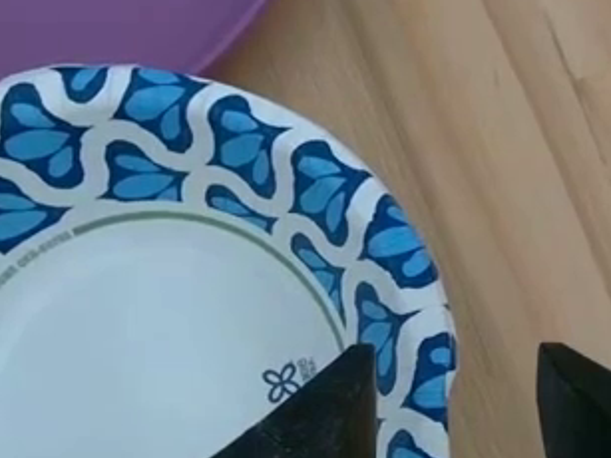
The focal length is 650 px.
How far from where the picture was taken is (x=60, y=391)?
0.200m

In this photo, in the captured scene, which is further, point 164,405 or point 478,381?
point 478,381

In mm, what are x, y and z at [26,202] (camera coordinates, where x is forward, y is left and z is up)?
(200, 79, 7)

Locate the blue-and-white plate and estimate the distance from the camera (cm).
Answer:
(112, 373), 20.0 cm

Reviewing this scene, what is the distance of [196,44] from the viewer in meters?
0.254

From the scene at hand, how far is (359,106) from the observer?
277 millimetres

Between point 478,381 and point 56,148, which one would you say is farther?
point 478,381

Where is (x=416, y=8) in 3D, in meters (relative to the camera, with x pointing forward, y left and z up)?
(0.285, -0.050, 0.097)

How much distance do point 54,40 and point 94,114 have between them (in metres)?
0.099

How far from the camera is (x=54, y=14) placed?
10.85 inches

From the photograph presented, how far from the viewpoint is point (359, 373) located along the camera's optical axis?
0.090 metres

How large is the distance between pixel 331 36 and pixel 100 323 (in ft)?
0.518

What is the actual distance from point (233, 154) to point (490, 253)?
118 mm

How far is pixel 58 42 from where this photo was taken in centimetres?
27.1

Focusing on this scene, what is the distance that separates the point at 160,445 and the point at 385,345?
0.240ft

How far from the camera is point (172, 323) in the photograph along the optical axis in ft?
0.668

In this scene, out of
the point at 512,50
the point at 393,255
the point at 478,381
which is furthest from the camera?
the point at 512,50

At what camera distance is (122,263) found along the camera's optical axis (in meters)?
0.210
